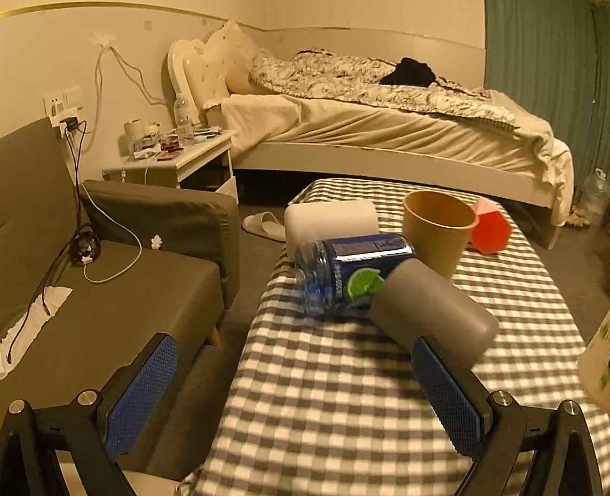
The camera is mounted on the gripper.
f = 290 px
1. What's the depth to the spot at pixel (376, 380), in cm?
Around 21.9 cm
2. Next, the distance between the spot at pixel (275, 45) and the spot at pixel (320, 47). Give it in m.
Around 0.422 m
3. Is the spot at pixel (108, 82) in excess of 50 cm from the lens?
Yep
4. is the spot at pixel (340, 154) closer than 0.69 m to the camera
Nope
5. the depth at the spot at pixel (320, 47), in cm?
Around 221.0 cm
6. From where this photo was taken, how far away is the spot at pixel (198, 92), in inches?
Around 48.8 in
